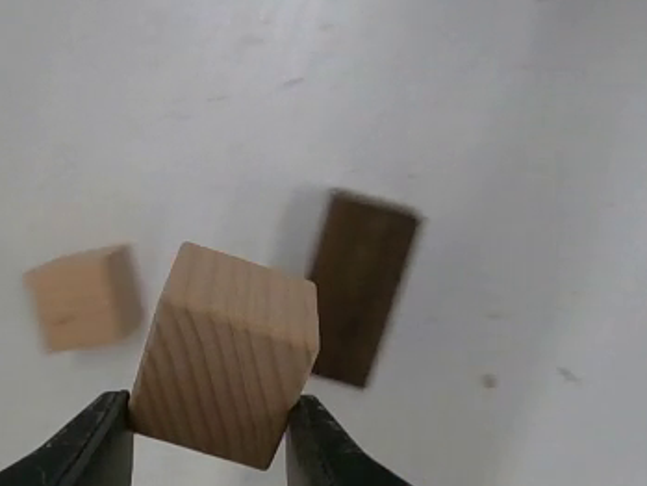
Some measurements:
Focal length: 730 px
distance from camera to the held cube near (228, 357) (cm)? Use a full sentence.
The held cube near (228, 357) lies at roughly 12.6 cm from the camera.
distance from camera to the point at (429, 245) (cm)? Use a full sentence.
The point at (429, 245) lies at roughly 26.0 cm from the camera.
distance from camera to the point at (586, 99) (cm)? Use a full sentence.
The point at (586, 99) lies at roughly 25.1 cm from the camera.
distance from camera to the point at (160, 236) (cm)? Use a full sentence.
The point at (160, 236) lies at roughly 26.3 cm from the camera.
